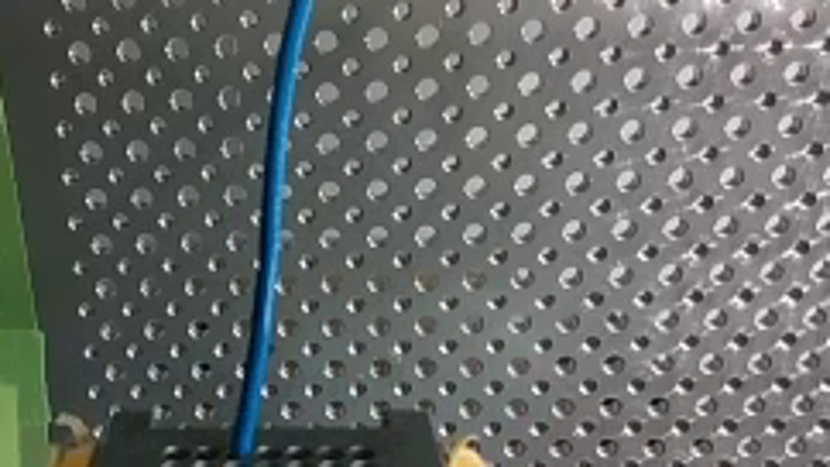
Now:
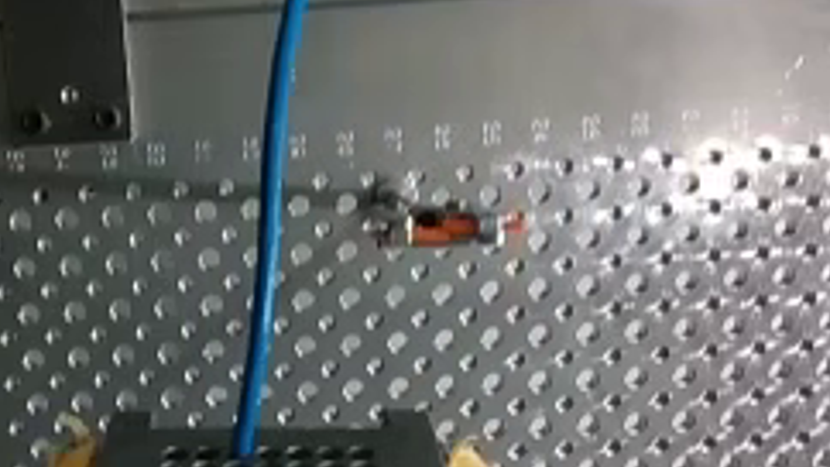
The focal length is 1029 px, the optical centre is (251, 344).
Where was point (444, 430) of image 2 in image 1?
[521, 185]
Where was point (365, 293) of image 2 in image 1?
[445, 30]
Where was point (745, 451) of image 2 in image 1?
out of view
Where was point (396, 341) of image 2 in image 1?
[476, 86]
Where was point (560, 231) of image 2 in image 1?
out of view
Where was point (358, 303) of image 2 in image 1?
[437, 42]
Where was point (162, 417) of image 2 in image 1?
[222, 167]
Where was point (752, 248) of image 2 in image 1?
out of view
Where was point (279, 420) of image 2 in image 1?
[346, 172]
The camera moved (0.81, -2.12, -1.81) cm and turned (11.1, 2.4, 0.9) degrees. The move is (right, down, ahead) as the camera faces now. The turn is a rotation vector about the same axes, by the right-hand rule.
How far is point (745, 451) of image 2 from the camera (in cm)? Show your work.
Same point in image 1: out of view, so can't triangulate
Depth by eye: about 44.9 cm
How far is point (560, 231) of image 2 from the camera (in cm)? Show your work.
Same point in image 1: out of view, so can't triangulate
Depth by eye: about 43.5 cm
